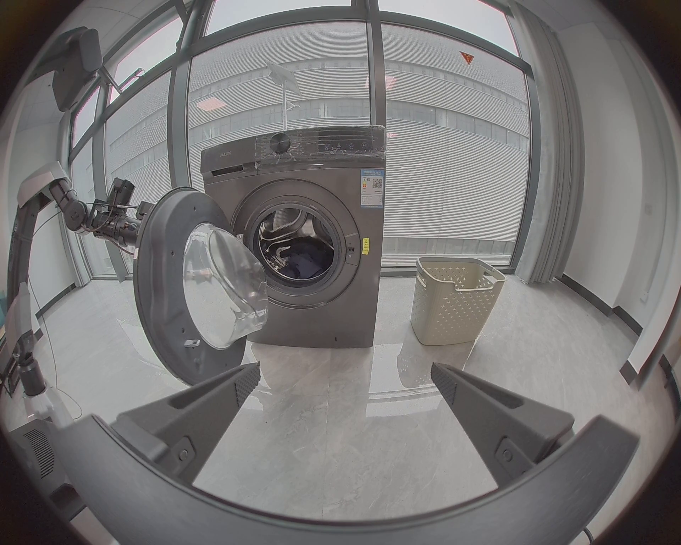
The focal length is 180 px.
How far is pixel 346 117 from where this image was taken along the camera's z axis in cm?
99.0

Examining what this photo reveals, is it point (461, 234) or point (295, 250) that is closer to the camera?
point (295, 250)

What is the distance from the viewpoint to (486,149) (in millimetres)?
988

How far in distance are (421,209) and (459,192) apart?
335mm

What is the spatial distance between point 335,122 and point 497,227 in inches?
60.71

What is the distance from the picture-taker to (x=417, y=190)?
1160mm

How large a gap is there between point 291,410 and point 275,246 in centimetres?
58.8

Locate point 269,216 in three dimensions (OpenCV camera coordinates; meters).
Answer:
(-0.233, -0.180, 0.561)

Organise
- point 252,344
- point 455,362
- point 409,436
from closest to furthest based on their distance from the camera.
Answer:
point 409,436 < point 455,362 < point 252,344

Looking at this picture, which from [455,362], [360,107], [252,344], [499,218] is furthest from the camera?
[499,218]

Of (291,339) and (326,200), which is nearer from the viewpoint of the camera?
(326,200)

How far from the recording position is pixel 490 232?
4.276 feet

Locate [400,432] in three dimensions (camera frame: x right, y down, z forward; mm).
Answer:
(188, 504, 448)

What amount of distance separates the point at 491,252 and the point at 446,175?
2.856 ft

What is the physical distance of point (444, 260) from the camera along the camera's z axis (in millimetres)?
835

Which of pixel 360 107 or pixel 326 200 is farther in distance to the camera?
pixel 360 107

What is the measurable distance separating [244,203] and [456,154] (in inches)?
53.79

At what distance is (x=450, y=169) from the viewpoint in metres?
1.080

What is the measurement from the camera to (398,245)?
1.357 meters

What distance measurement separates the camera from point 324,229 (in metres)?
0.614

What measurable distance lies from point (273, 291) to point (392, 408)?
59.7 cm

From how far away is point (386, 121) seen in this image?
936mm

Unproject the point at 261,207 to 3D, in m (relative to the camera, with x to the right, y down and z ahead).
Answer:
(-0.249, -0.202, 0.532)
